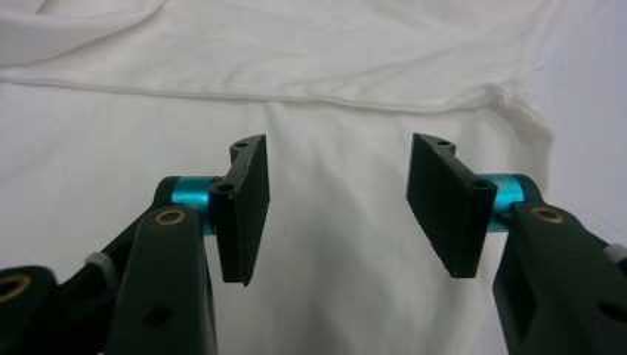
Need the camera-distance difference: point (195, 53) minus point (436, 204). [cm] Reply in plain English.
The extra depth of point (195, 53) over point (436, 204) is 8.5cm.
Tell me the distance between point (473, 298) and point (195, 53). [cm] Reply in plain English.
The direct distance between point (473, 298) and point (195, 53) works out to 17.5cm.
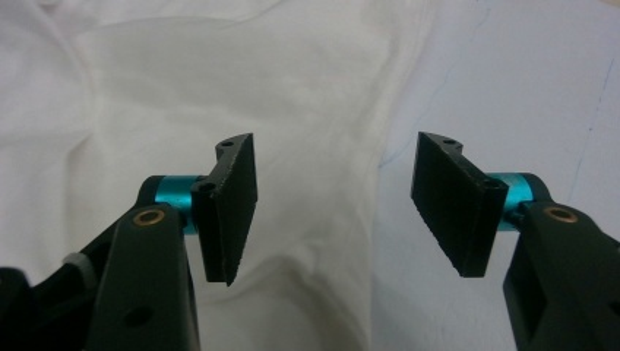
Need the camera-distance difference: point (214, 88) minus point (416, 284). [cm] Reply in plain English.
The extra depth of point (214, 88) over point (416, 284) is 3.1cm.
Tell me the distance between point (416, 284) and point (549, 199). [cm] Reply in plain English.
The direct distance between point (416, 284) and point (549, 199) works out to 5.6cm.
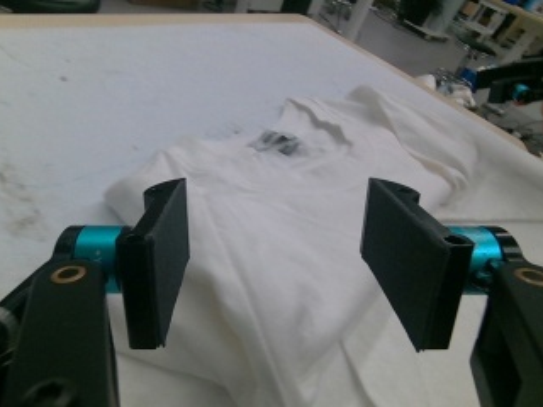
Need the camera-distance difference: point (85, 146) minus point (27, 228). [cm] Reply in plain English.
The extra depth of point (85, 146) over point (27, 228) is 5.9cm.
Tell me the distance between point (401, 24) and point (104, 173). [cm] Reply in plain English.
The direct distance between point (401, 24) and point (104, 173) works out to 454.1cm.
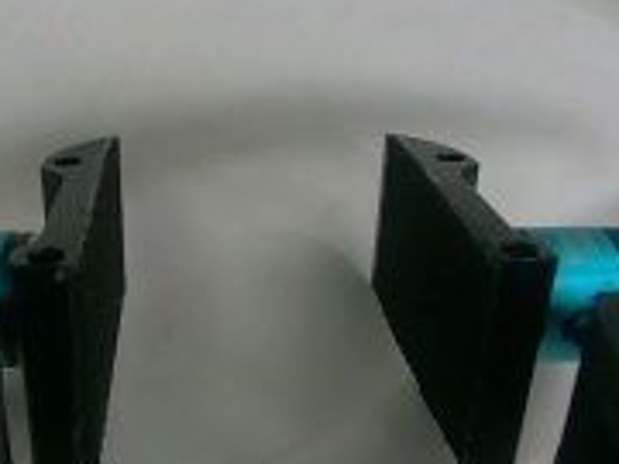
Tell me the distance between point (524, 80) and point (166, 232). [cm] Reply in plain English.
The direct distance between point (524, 80) and point (166, 232) works out to 8.3cm.
